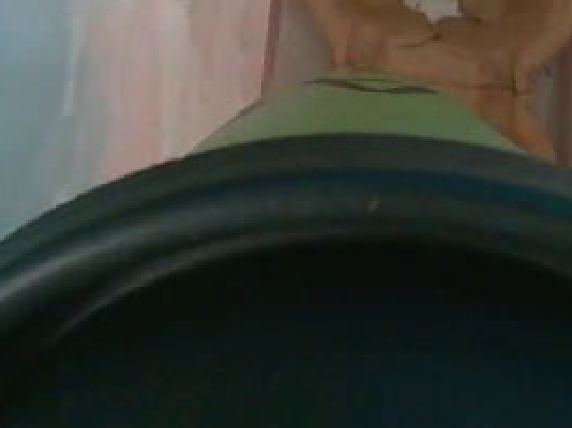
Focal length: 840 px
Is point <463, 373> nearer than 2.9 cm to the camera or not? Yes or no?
no
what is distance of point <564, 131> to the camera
29.5 cm
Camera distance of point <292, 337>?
5.4 cm
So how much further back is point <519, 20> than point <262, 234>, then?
23.8 cm
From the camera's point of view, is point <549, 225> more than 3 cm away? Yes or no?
yes
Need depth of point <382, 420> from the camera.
4.9 cm
